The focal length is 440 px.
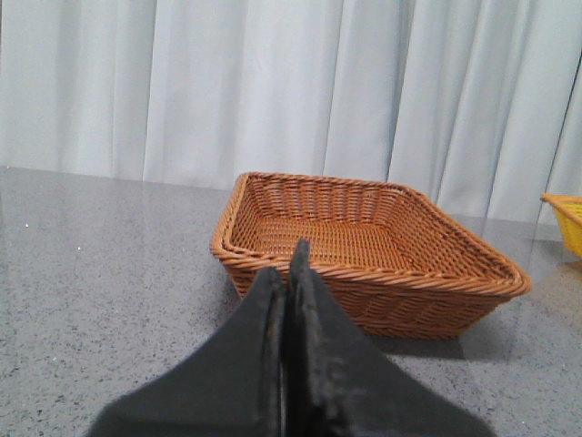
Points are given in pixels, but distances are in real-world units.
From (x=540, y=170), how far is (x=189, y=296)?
678 mm

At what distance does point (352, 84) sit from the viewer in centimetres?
74.7

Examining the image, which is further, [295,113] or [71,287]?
[295,113]

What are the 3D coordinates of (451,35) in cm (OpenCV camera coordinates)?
(26.0, -26.4, 73.1)

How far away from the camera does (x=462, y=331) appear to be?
1.164 ft

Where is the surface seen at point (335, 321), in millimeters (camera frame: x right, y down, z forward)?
(9, 25, 89)

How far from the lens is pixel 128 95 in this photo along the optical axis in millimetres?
748

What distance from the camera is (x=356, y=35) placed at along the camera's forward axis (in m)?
0.727

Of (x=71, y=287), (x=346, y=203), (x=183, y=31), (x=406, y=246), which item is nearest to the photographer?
(x=71, y=287)

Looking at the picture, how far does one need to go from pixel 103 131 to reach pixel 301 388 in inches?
30.54

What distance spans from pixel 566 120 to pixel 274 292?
83.4 centimetres

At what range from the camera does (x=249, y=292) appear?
0.340ft

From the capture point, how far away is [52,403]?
0.247m

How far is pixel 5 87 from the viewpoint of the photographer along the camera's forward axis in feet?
2.447

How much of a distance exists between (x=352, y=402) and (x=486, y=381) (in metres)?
0.300

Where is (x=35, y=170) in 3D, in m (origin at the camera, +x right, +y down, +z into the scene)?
(-0.449, -0.048, 0.787)

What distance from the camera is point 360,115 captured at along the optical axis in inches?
30.02

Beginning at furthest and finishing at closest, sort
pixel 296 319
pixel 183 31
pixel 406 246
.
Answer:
pixel 183 31 > pixel 406 246 > pixel 296 319

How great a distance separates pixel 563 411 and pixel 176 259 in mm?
348

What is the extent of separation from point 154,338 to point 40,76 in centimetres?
60.7

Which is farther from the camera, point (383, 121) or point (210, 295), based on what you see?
point (383, 121)

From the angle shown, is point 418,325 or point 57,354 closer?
point 57,354

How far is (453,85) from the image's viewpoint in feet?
2.473
